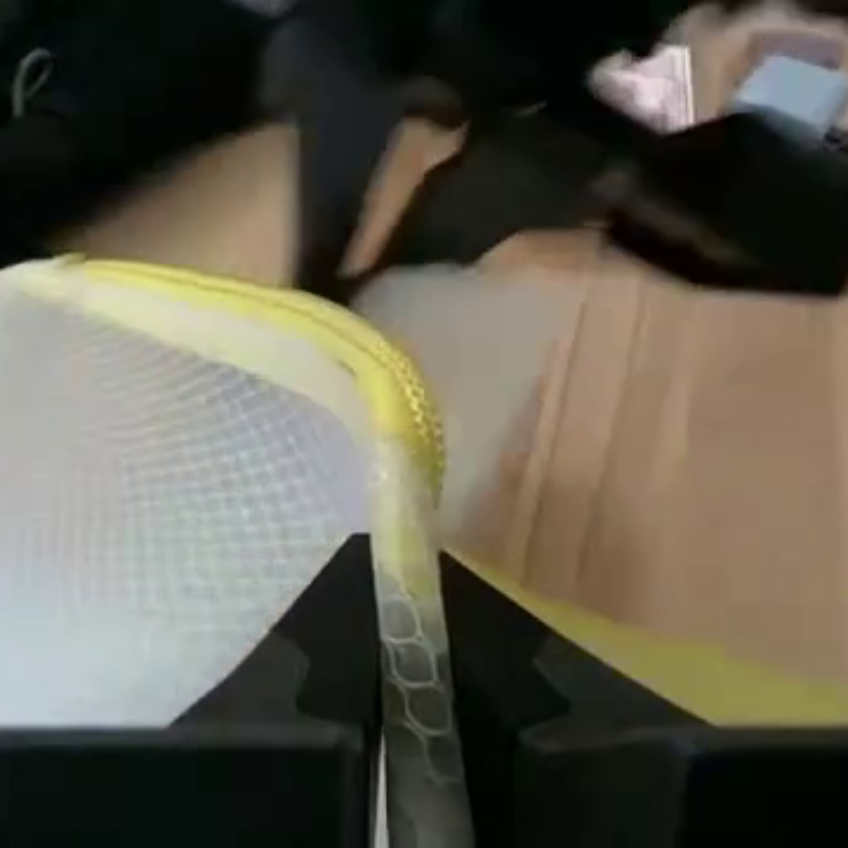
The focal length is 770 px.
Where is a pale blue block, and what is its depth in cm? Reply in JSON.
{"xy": [795, 90], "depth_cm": 31.9}
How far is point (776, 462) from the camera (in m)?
0.241
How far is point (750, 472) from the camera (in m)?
0.239
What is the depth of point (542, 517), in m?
0.232
